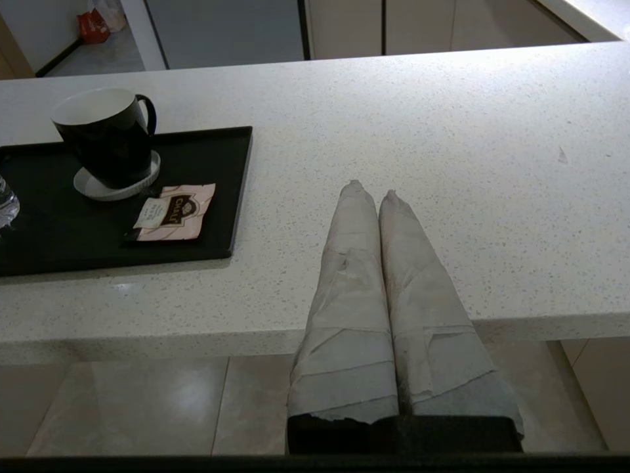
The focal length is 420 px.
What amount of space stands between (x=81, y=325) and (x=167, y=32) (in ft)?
6.082

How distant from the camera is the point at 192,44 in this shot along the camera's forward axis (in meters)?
1.913

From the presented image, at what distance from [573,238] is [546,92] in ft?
0.942

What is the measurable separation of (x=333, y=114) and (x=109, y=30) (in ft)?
12.044

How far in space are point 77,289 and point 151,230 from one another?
8.5 cm

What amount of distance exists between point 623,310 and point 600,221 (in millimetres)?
107

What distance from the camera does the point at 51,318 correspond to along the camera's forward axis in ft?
1.220

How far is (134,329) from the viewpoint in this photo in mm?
358

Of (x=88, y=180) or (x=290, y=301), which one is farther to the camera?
(x=88, y=180)

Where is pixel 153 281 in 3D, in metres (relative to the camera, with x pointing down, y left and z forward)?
(0.041, 0.145, 0.390)

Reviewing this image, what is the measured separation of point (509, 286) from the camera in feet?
1.178

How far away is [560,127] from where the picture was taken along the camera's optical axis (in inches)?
20.23

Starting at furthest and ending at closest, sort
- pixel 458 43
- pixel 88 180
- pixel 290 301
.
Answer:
pixel 458 43 → pixel 88 180 → pixel 290 301

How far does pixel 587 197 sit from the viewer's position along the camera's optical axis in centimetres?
42.7

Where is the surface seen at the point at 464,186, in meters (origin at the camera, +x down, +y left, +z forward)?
(-0.054, -0.163, 0.452)

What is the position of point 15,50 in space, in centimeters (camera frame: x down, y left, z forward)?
(-113.3, 181.9, 267.5)

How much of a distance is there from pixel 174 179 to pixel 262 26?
159.3 centimetres

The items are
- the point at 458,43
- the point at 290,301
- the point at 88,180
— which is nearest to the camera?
the point at 290,301

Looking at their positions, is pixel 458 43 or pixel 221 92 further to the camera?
pixel 458 43

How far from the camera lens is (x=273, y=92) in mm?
616

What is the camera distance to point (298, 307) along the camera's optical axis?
1.165 ft

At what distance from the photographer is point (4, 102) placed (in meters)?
0.663

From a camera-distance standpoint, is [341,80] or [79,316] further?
[341,80]
